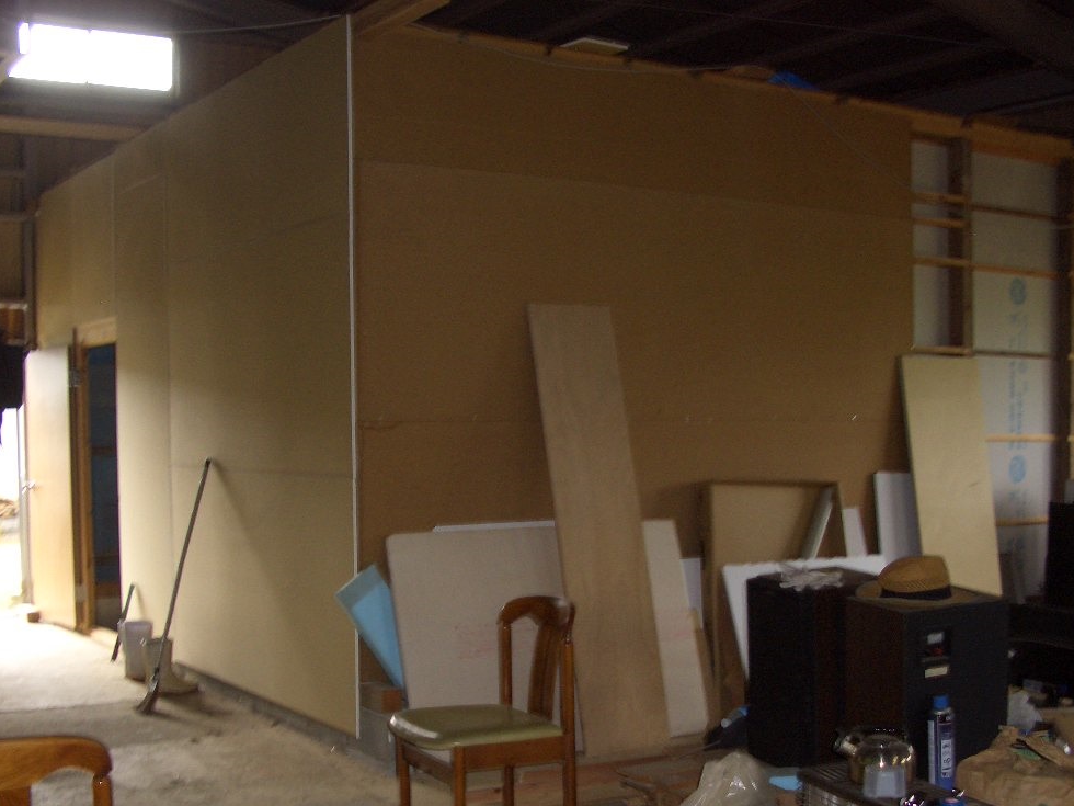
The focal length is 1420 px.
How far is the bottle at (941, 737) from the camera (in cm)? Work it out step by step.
Endpoints: (940, 694), (943, 789)
True size: about 24.6 cm
Size in the image = sqrt((943 - 940)^2 + (789 - 694)^2) = 95 px
Depth = focal length * true size / size in the image = 1420 * 24.6 / 95 = 367.7 cm
